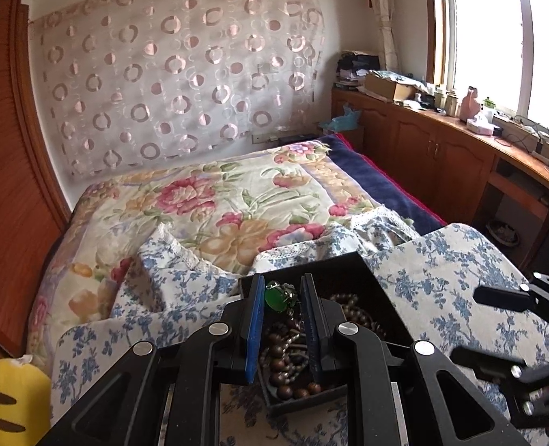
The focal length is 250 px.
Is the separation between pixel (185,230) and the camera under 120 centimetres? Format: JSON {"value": true}
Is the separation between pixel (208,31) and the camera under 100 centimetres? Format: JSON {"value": false}
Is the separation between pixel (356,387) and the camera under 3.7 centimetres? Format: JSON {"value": false}
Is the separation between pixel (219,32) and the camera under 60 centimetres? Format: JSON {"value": false}
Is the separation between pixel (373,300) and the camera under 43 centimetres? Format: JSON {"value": true}
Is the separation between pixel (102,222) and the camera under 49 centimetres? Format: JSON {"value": false}
